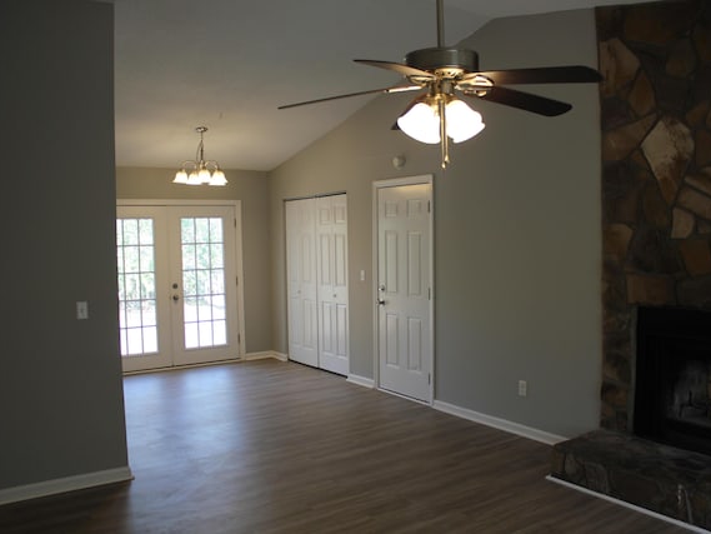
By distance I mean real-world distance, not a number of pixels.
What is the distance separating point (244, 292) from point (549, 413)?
14.9 feet

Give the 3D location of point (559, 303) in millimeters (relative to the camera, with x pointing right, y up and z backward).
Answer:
(1485, -264, -4601)

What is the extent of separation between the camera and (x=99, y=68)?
4014 millimetres

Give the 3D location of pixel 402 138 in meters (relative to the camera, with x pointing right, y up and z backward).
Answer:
(0.45, 1.21, -5.95)

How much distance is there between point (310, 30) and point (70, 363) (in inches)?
110

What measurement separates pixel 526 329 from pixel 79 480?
3.28 m

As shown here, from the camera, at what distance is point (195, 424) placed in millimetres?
5375

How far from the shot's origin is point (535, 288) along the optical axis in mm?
4755

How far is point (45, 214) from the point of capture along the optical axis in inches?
154

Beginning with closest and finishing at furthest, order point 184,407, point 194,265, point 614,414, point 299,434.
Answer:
1. point 614,414
2. point 299,434
3. point 184,407
4. point 194,265

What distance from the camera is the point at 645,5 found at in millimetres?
3993

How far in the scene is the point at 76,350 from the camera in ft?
13.2

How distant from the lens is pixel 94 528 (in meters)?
3.50

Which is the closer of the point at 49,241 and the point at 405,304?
the point at 49,241

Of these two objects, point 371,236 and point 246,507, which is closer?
point 246,507

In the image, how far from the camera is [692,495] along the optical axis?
332 centimetres

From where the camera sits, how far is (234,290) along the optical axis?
26.5 ft

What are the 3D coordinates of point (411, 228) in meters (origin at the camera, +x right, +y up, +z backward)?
(0.52, 0.36, -5.91)

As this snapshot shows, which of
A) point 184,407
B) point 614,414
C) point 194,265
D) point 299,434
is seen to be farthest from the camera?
point 194,265

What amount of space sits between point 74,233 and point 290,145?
11.9 ft

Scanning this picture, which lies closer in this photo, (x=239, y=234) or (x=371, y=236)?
(x=371, y=236)

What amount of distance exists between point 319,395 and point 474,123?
4.43m

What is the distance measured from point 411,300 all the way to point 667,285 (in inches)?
96.9
